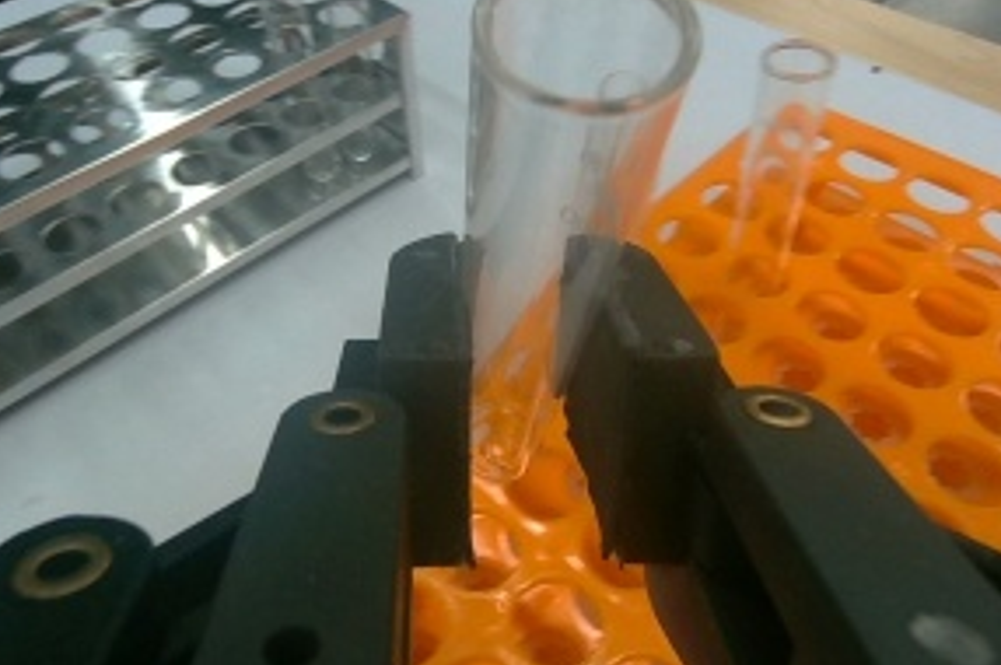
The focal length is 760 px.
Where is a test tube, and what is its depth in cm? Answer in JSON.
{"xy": [799, 64], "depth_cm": 16.5}
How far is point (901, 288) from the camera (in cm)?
20.7
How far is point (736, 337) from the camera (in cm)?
19.9
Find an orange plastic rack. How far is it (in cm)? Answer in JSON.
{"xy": [953, 309], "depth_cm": 20.3}
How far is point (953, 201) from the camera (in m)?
0.262
